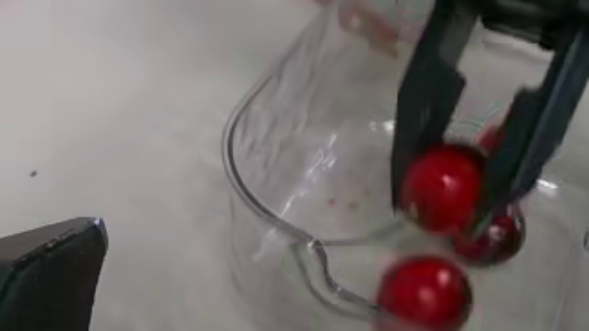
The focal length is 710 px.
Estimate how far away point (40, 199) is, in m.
0.29
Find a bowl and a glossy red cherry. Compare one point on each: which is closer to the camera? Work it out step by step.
Bowl: pixel (340, 102), depth ≈ 33.3 cm
Glossy red cherry: pixel (423, 292), depth ≈ 22.1 cm
Depths: 22.1 < 33.3
Closer: glossy red cherry
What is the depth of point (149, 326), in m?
0.26
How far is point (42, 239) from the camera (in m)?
0.08
